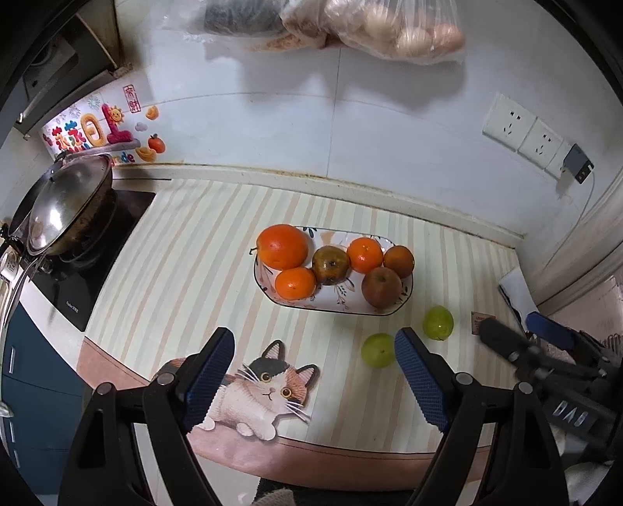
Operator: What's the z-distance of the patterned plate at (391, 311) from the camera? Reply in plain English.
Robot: Seen from the camera, the patterned plate at (391, 311) lies at a depth of 36.7 cm.
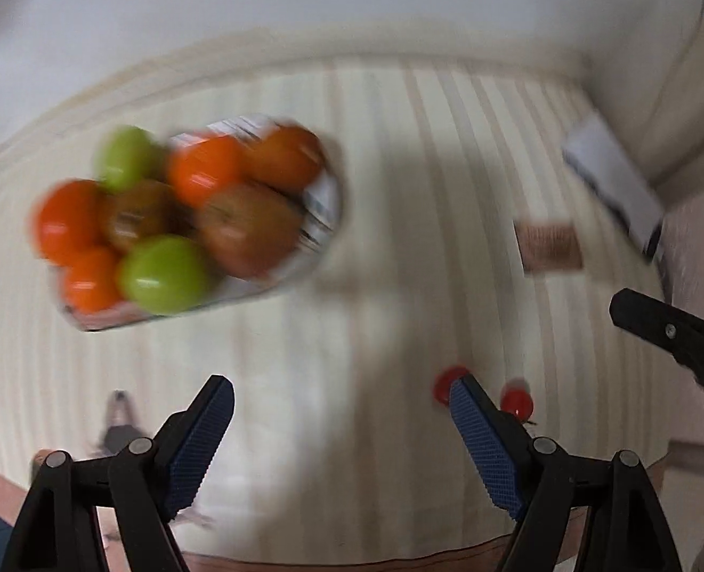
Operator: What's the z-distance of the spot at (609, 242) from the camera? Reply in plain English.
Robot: Seen from the camera, the spot at (609, 242) lies at a depth of 25.5 cm.
